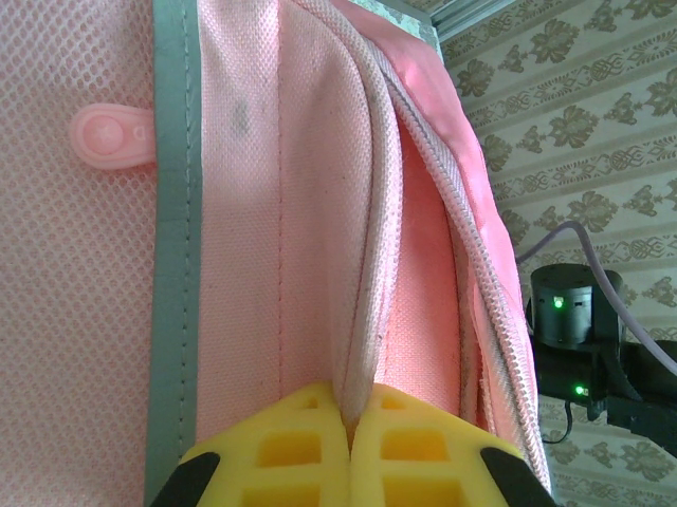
Q: Which sits further from the lens, the spot at (658, 190) or the spot at (362, 200)?
[1] the spot at (658, 190) [2] the spot at (362, 200)
A: 1
Q: how far away is the spot at (362, 200) from the spot at (658, 190)
[1] 52 inches [2] 27 inches [3] 15 inches
A: 2
Q: The spot at (620, 475) to the spot at (560, 302), how far?
[1] 22 inches [2] 44 inches
A: 1
Q: Depth estimate for the spot at (630, 125), please.
[1] 24 inches [2] 16 inches
A: 1
